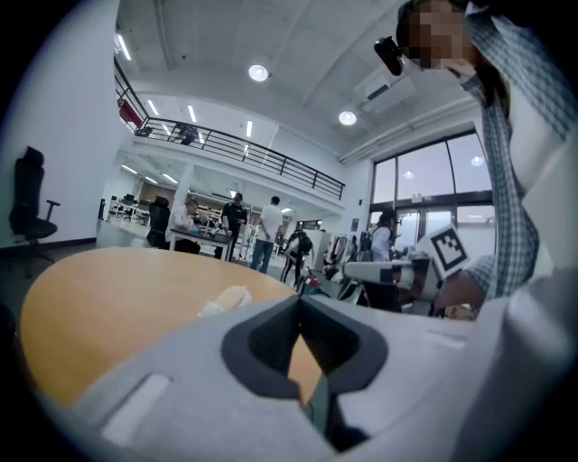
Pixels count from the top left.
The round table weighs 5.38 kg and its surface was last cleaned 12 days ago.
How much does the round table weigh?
The round table weighs 5.38 kg.
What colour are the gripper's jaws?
Black
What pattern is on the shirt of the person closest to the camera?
A checked pattern
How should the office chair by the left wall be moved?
Roll it slowly, holding the backrest
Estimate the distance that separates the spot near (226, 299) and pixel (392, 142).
4.86 m
